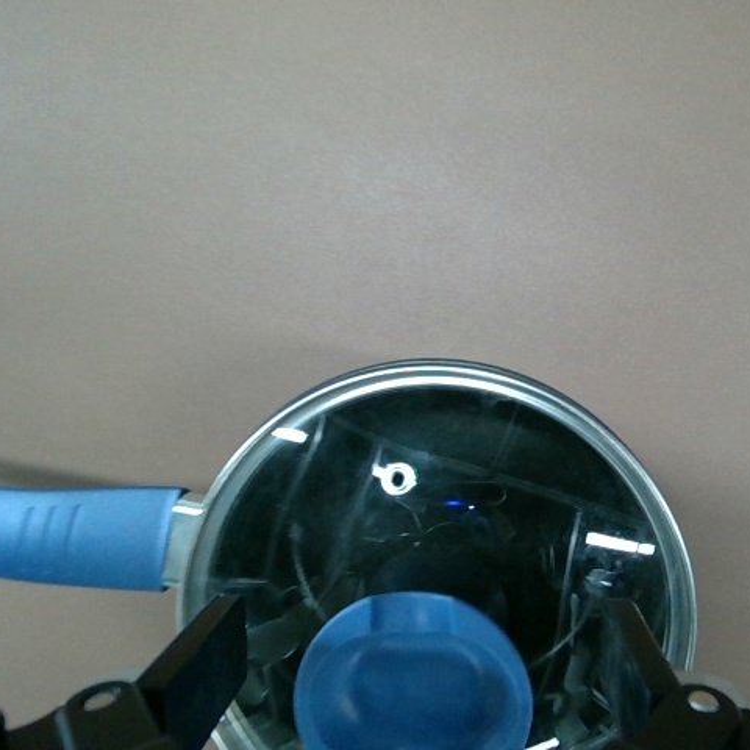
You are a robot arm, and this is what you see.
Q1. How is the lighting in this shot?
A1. The light is fairly soft and dim overall, with bright reflections showing on the glass.

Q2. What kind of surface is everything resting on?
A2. It rests on a plain, smooth, beige-brown surface.

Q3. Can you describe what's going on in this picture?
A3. A pan with a clear glass lid, a blue knob and a blue handle sits on a plain surface, seen from above. Two black gripper fingers reach in from the bottom corners, on either side of the knob.

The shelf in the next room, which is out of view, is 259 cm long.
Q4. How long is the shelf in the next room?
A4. 259 cm

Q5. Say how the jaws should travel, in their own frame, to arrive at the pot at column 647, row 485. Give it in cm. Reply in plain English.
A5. It's 6.9 centimetres right, 2.7 centimetres up and 3.1 centimetres forward.

